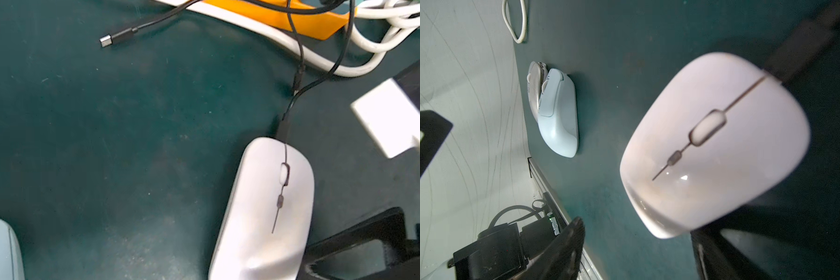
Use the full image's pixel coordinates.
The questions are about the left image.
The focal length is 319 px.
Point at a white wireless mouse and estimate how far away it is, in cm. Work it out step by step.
Location: (263, 223)
Opposite edges: (224, 217), (307, 241)
Apparent size = √((307 - 224)² + (241 - 217)²) = 86 px
True size ≈ 5.5 cm
Depth = focal length · true size / apparent size = 319 · 5.5 / 86 = 20.4 cm
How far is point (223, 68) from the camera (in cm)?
24.1
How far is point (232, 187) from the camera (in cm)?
21.8
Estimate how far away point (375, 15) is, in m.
0.266
